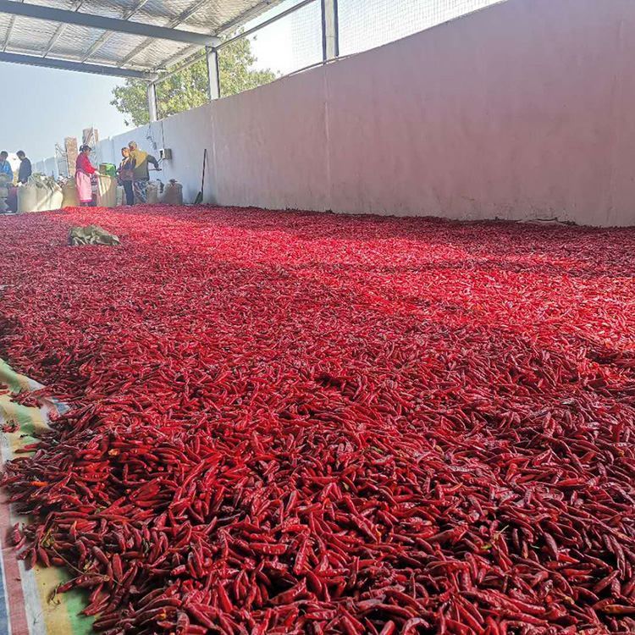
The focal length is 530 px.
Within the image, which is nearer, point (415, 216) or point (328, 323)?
point (328, 323)

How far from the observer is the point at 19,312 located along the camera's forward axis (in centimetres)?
489

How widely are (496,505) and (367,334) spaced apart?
1934mm

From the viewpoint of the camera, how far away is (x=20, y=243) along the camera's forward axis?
9641mm

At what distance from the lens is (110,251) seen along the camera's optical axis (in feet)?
27.3

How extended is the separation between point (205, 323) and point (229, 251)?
12.6ft

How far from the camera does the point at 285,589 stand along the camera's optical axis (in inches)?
65.3

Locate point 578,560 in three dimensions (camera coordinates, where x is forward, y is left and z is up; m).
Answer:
(1.71, -0.84, -0.78)

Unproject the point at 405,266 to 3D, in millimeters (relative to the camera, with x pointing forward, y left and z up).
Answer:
(6117, -1017, 589)

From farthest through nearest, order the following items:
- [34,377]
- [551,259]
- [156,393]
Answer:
[551,259] → [34,377] → [156,393]

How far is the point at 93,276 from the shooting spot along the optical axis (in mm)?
6387

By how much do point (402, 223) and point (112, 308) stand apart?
22.7 ft

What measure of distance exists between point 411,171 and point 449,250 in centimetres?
476

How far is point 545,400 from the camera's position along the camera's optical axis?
9.14 ft

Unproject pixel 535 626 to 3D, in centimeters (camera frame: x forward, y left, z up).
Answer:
(146, -60, -85)

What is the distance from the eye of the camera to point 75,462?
2.37 metres

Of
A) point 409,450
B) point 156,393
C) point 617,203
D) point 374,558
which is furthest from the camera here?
point 617,203

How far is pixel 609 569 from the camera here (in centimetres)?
166

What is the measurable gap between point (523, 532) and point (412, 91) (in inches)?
418

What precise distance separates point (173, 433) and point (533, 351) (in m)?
2.18

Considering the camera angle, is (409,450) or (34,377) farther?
(34,377)

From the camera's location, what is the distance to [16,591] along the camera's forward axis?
179cm
